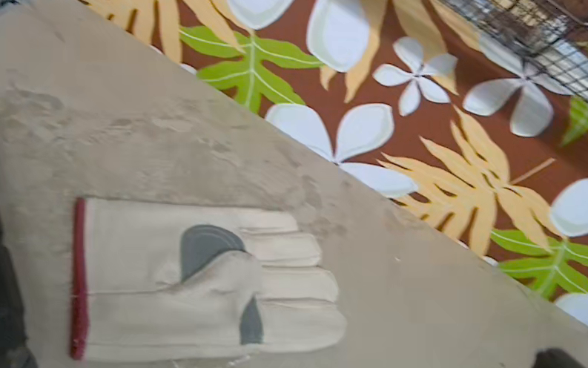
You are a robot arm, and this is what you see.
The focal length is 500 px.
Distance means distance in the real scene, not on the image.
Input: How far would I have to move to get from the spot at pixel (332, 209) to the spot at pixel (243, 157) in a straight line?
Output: Best guess: 0.124 m.
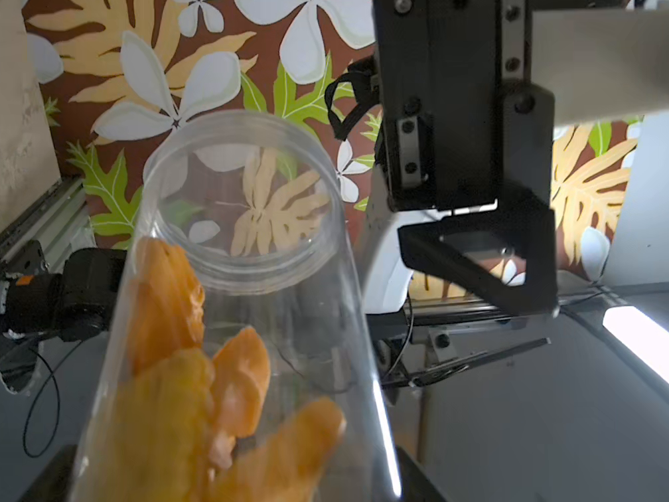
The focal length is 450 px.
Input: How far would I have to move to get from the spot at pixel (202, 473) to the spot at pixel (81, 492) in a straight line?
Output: Best guess: 0.021 m.
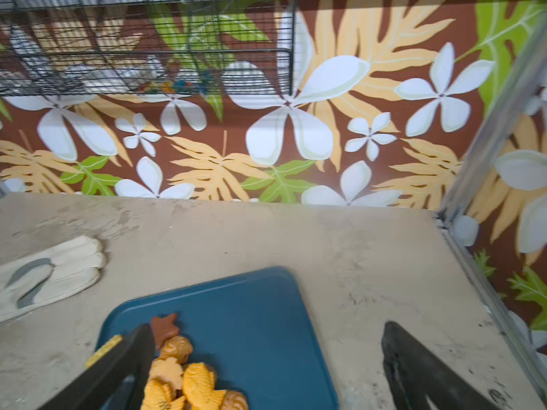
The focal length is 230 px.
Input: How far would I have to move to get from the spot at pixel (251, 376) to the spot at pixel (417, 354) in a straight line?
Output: Best guess: 0.290 m.
